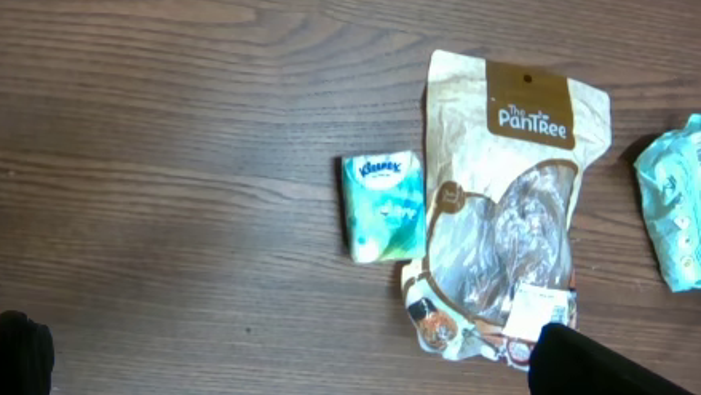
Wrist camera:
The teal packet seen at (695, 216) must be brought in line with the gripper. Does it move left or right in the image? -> left
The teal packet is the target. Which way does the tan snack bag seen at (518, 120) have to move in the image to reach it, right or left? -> right
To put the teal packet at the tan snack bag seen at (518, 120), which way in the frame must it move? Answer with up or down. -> up
